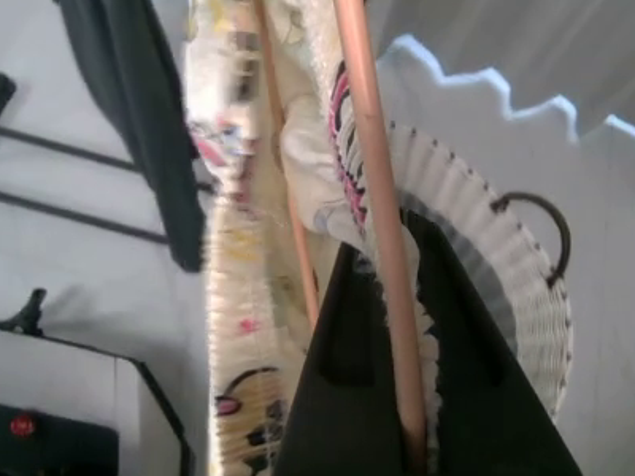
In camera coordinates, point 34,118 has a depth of 1178 mm.
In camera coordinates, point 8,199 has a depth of 1106 mm.
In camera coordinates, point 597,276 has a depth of 1233 mm.
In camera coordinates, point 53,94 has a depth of 1203 mm.
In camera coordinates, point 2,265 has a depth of 1059 mm.
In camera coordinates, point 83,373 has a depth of 763 mm.
